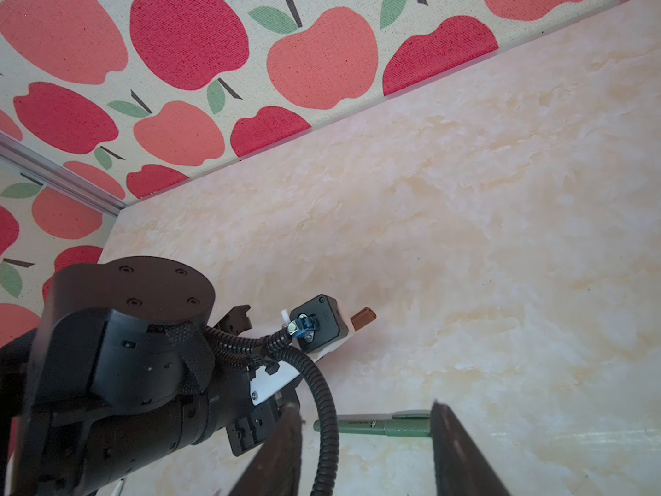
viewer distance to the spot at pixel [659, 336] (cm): 21.2
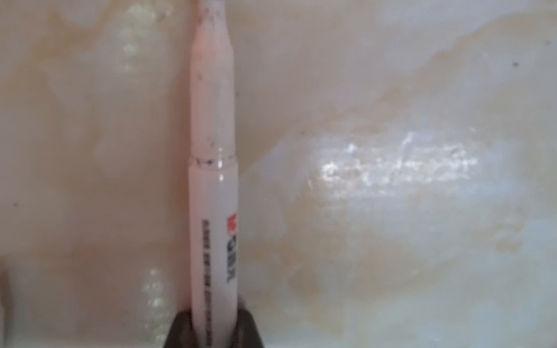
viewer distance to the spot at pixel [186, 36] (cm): 6.9
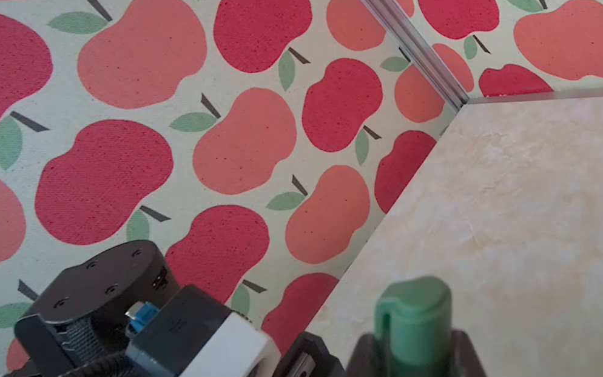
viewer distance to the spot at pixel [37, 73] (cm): 67.8
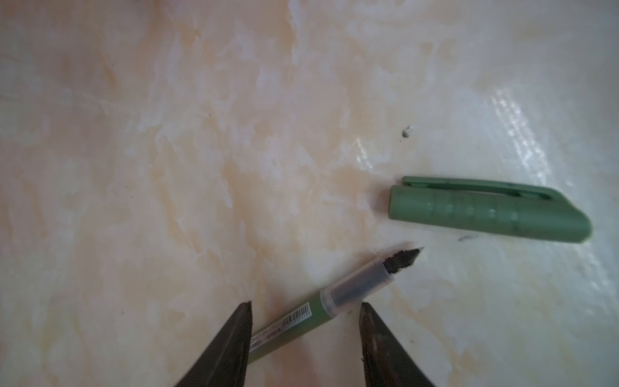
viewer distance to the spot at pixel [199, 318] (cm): 12.9
